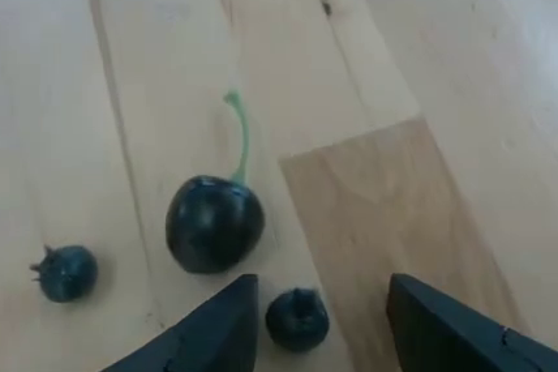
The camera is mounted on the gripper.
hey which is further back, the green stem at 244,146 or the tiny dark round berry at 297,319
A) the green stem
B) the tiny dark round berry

A

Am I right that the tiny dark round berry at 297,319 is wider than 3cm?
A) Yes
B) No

B

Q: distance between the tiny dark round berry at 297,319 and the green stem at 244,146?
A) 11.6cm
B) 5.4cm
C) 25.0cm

B

